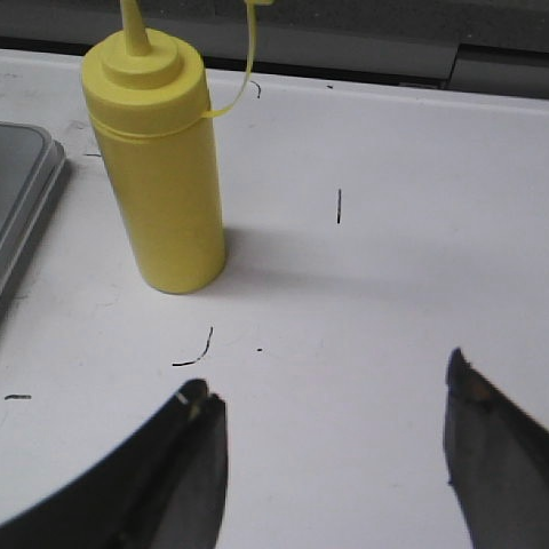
| lateral gap from the gripper to the yellow bottle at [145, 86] | 89mm to the left |
| camera depth of the yellow bottle | 272mm |
